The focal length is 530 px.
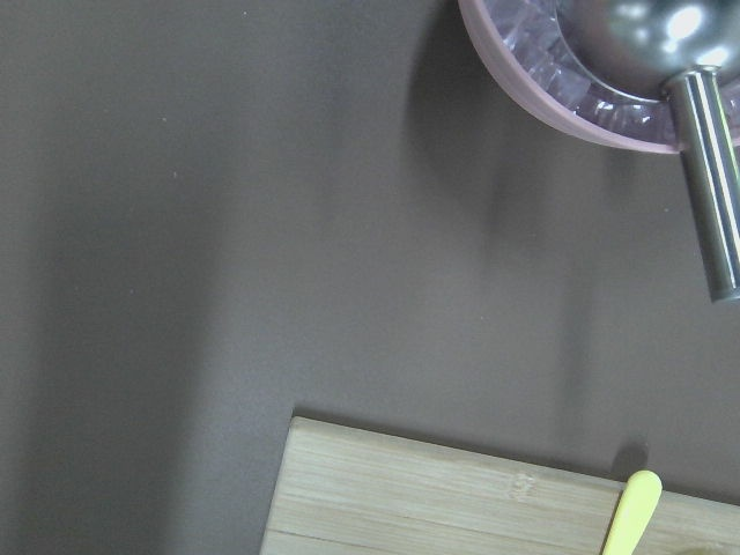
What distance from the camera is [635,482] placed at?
33.2cm

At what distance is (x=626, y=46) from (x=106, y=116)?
0.266 m

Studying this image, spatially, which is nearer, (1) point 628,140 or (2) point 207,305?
(1) point 628,140

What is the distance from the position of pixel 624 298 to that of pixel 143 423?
11.88 inches

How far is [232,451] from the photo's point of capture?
1.056 ft

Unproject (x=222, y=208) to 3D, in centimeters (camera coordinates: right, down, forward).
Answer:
(-8.6, -3.9, 30.8)

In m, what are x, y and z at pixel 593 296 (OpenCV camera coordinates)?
(0.138, 0.013, 0.331)

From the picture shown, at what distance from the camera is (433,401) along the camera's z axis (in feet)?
1.080

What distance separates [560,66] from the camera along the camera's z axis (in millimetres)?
250

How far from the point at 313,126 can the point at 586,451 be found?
26.3 cm

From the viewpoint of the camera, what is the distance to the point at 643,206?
328 mm

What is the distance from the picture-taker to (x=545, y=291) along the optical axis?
32.8 cm

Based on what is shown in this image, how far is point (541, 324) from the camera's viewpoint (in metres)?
0.330

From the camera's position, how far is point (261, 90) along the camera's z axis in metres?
0.304

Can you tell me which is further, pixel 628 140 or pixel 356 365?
pixel 356 365

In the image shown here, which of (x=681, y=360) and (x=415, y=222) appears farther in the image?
(x=681, y=360)

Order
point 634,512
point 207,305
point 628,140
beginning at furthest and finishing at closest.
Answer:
point 634,512 > point 207,305 > point 628,140

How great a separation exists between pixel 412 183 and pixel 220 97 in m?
0.119

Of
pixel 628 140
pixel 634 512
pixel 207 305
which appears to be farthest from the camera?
pixel 634 512

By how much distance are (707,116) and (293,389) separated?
249 millimetres

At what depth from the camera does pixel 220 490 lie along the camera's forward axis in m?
0.324

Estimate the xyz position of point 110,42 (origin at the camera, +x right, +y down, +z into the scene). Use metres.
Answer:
(-0.144, -0.129, 0.295)

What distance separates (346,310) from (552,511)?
18.2 centimetres
